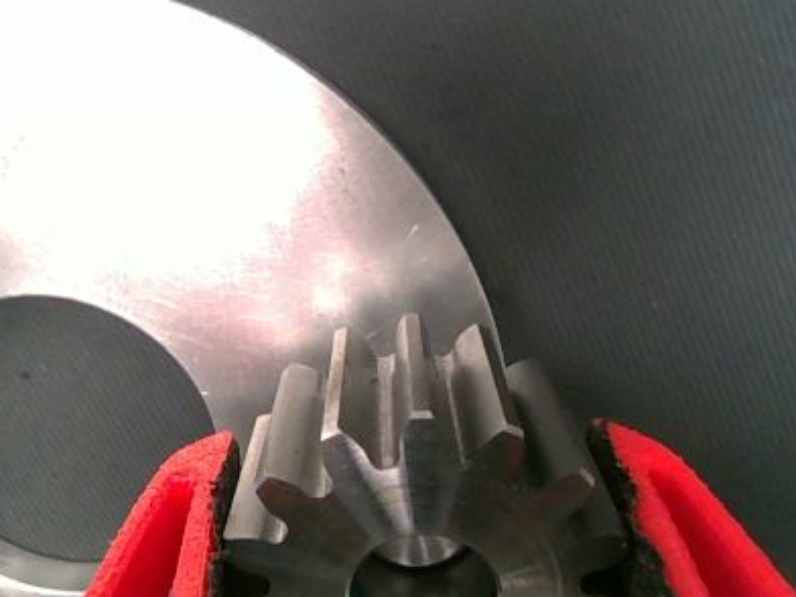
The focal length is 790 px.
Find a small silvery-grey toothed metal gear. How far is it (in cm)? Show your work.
Position in the image: (425, 516)
Endpoints: (226, 531), (618, 521)
Apparent span = √((618 - 226)² + (531 - 521)²) = 392 px
Actual span ≈ 3.9 cm
Distance = focal length · actual span / apparent span = 790 · 3.9 / 392 = 7.9 cm
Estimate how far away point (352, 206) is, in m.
0.106
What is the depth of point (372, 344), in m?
0.110
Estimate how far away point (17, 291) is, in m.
0.110
